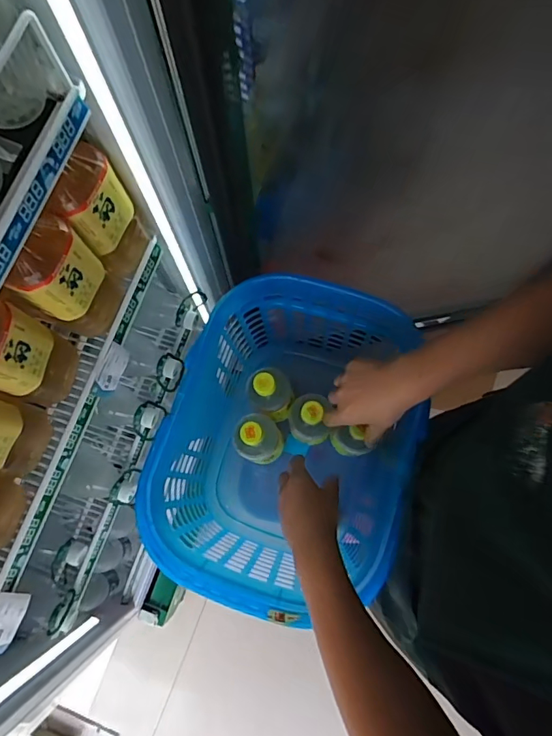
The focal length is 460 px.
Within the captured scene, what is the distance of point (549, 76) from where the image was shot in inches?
21.60

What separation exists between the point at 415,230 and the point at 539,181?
0.183m

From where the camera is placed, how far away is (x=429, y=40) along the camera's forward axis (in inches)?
20.70

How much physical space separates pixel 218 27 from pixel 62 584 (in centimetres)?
77.2

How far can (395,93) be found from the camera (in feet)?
1.950

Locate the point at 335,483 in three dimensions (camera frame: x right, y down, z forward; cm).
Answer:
(7.3, 14.2, 56.9)

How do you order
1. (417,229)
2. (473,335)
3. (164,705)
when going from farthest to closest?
(164,705) > (417,229) > (473,335)

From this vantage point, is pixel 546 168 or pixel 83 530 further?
pixel 83 530

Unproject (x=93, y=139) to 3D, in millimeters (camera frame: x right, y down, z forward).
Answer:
(-178, -223, 452)

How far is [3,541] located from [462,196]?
0.771 m

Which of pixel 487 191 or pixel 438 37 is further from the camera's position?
pixel 487 191

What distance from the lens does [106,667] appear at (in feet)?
4.095

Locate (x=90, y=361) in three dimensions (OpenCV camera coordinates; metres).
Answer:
(-0.232, -0.008, 0.578)

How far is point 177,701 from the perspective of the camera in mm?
1263

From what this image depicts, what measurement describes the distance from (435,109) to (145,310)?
53.1 centimetres

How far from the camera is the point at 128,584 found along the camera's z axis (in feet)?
3.304

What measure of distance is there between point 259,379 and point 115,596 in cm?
63.8

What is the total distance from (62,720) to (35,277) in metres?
1.223

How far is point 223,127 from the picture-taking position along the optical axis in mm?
447

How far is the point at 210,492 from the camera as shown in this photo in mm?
759

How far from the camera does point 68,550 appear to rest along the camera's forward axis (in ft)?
2.335

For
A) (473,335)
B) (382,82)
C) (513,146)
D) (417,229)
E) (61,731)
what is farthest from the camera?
(61,731)
